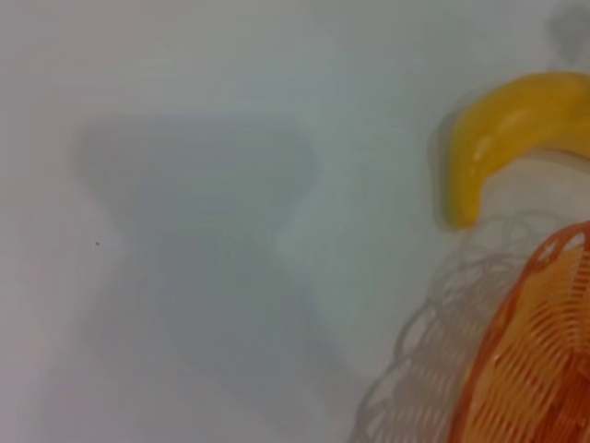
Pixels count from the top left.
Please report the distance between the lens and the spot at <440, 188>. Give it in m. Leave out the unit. 0.310
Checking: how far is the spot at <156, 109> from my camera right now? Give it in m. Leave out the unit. 0.291
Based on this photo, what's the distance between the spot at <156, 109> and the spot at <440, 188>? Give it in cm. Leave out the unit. 15.8
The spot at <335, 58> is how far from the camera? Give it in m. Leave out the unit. 0.331
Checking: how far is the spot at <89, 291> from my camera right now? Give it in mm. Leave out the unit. 247
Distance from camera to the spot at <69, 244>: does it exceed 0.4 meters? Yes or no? no
